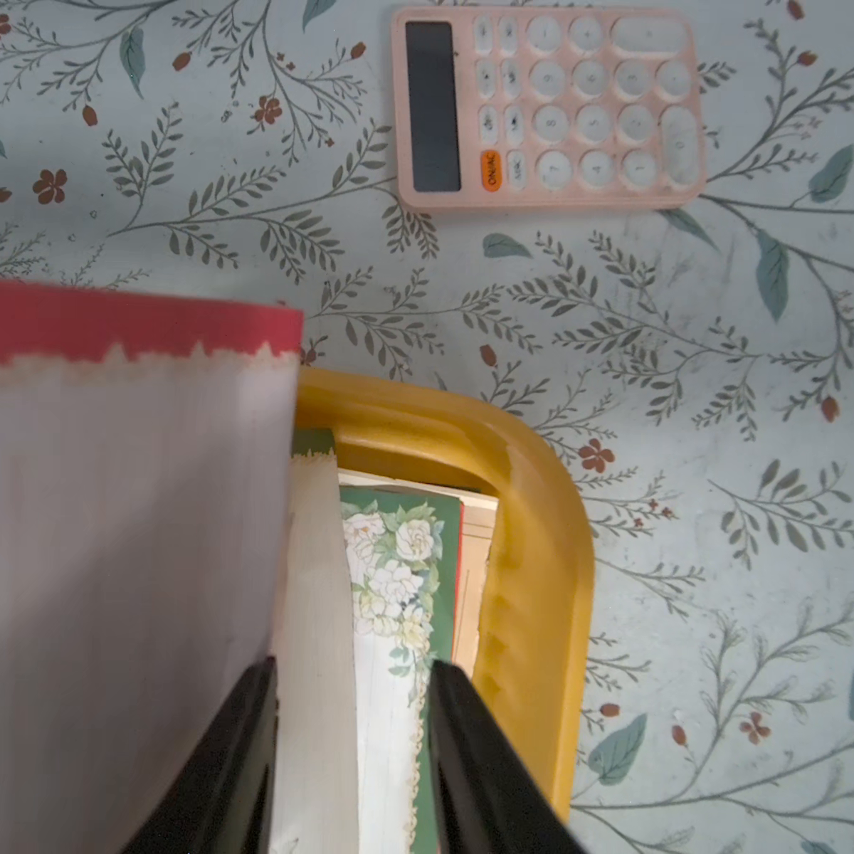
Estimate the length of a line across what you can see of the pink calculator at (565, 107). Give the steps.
Physical size ≈ 14.0 cm
Edge pixels: (396, 108), (700, 107)
Size in the image = sqrt((700 - 396)^2 + (108 - 107)^2) = 304 px
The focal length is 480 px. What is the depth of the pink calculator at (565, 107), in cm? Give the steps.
Depth = focal length * physical size / size in the image = 480 * 14.0 / 304 = 22.1 cm
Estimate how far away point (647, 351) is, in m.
0.222
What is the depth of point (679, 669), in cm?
21.4
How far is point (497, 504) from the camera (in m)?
0.197
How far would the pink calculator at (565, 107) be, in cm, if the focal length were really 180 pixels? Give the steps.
Depth = focal length * physical size / size in the image = 180 * 14.0 / 304 = 8.3 cm
